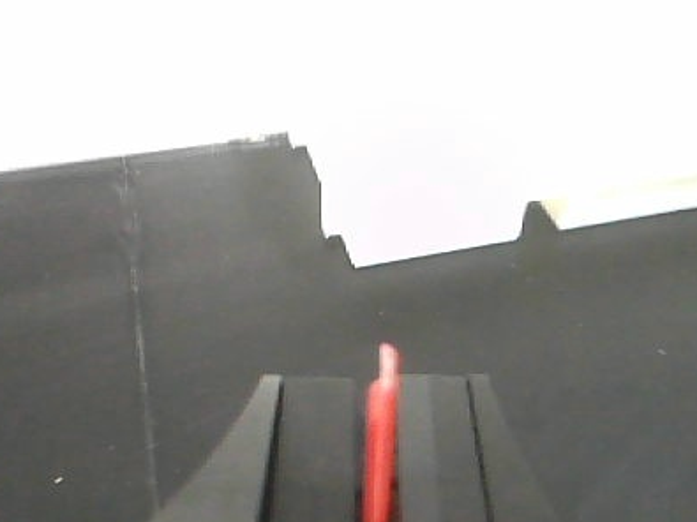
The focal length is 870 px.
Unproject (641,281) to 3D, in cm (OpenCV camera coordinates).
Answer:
(20.6, 1.4, 60.8)

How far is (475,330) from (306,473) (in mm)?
482

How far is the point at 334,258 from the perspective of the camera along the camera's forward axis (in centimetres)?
63.6

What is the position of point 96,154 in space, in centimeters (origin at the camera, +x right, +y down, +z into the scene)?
(-21.5, -9.2, 75.1)

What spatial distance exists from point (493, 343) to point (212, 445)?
188mm

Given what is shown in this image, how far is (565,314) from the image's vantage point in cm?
58.1

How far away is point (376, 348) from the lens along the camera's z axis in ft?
1.839

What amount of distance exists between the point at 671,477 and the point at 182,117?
1.587 ft

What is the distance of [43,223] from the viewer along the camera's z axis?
679mm

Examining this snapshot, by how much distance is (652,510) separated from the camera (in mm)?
463

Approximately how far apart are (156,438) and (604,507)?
251mm

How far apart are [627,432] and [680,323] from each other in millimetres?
107

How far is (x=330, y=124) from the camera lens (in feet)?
1.958

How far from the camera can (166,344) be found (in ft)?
1.871

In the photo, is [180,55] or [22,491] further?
[180,55]

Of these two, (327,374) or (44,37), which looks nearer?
(327,374)

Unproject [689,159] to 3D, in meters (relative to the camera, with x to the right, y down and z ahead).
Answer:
(0.243, -0.073, 0.613)

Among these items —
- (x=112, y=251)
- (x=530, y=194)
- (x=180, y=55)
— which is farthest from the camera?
(x=180, y=55)

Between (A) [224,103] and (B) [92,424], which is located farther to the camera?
(A) [224,103]

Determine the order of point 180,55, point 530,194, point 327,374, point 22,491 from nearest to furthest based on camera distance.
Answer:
point 22,491 → point 327,374 → point 530,194 → point 180,55

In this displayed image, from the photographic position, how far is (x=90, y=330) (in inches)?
22.93

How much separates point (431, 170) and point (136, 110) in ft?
0.946

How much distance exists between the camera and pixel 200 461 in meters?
0.495
